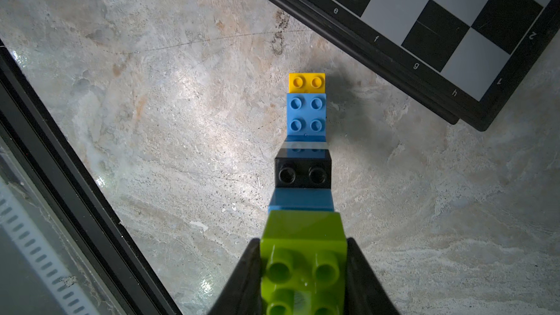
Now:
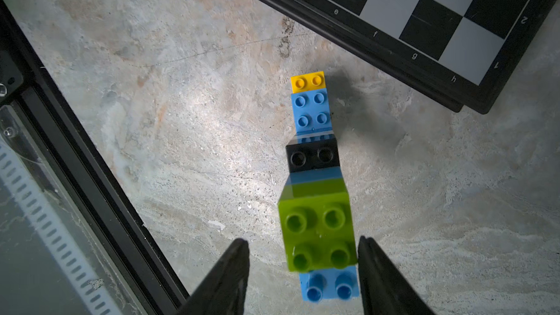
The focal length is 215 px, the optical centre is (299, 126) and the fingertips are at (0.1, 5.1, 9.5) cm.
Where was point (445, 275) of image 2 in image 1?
[428, 282]
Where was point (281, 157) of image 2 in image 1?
[269, 160]
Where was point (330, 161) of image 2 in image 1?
[322, 183]
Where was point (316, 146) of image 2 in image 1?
[308, 165]
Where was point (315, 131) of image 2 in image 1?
[308, 138]
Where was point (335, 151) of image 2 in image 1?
[328, 169]
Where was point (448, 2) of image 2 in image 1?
[456, 10]
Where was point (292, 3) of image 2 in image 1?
out of view
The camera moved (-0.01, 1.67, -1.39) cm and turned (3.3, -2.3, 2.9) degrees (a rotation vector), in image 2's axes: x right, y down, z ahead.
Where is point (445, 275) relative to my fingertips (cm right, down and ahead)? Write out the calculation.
In image 1: (428, 282)
Lens distortion: small
Without the rotation = (428, 282) rotated by (-3.3, 2.3, -2.9) degrees = (455, 299)
Parallax in y = 299 - 275 = 24 px
Pixels from centre = 299 - 126 = 173 px
Depth = (focal length * move down - pixels from centre * move ahead) / parallax = (215 * 1.67 - 173 * (-1.39)) / 24 = (359.05 - (-240.47)) / 24 = 599.52 / 24 = 25.0 cm
Right of the camera ~ 17.1 cm
Down from the camera ~ 16.2 cm
From the fingertips = (right, down, depth) - fingertips = (17.1, 16.2, 25.0) - (0.1, 5.1, 9.5) = (17.0, 11.1, 15.5) cm
Between the fingers? no
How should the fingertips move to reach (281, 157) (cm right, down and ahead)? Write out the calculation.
In image 1: (269, 160)
Lens distortion: small
Without the rotation = (269, 160) rotated by (-3.3, 2.3, -2.9) degrees = (280, 174)
Parallax in y = 174 - 157 = 17 px
Pixels from centre = 174 - 126 = 48 px
Depth = (focal length * move down - pixels from centre * move ahead) / parallax = (215 * 1.67 - 48 * (-1.39)) / 17 = (359.05 - (-66.72)) / 17 = 425.77 / 17 = 25.0 cm
Right of the camera ~ -2.1 cm
Down from the camera ~ 3.3 cm
From the fingertips = (right, down, depth) - fingertips = (-2.1, 3.3, 25.0) - (0.1, 5.1, 9.5) = (-2.2, -1.8, 15.5) cm
Between the fingers? no
